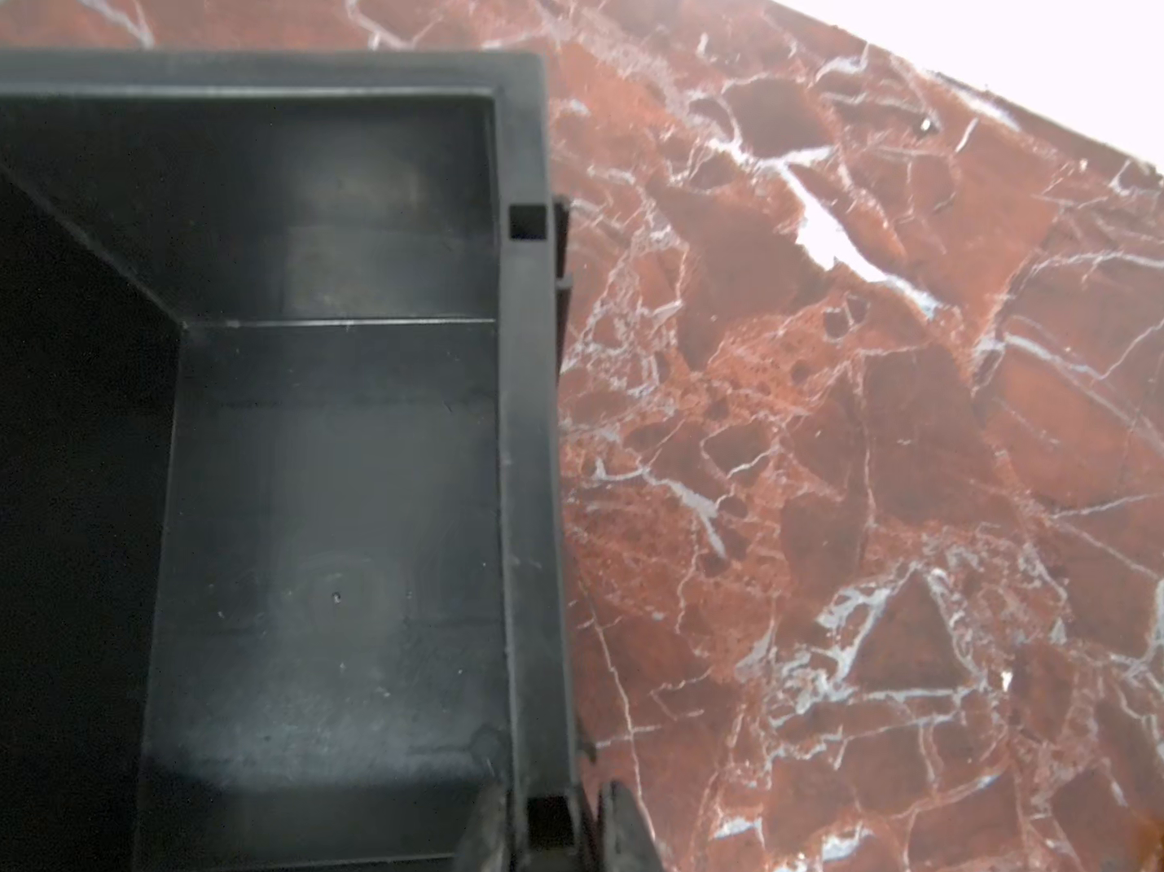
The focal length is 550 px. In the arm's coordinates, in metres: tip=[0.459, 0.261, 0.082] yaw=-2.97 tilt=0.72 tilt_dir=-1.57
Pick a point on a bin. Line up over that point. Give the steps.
Bin: at (521, 424)
Going straight down, the gripper lands at: (512, 738)
Gap right in the image: about -0.006 m
Gap up in the image: about 0.057 m
Image right, in the arm's axes = (cos(yaw), sin(yaw)) = (cos(-2.97), sin(-2.97)) = (-0.985, -0.171)
Image up, in the arm's axes = (-sin(yaw), cos(yaw)) = (0.171, -0.985)
Move = gap right * image right + gap up * image up = -0.006 * (-0.985, -0.171) + 0.057 * (0.171, -0.985) = (0.016, -0.055) m
New position = tip + move = (0.459, 0.261) + (0.016, -0.055) = (0.475, 0.206) m
Distance to move = sqrt(0.016^2 + (-0.055)^2) = 0.057 m
Lined up before moving (within 0.02 m)? 0.057 >= 0.02, so no
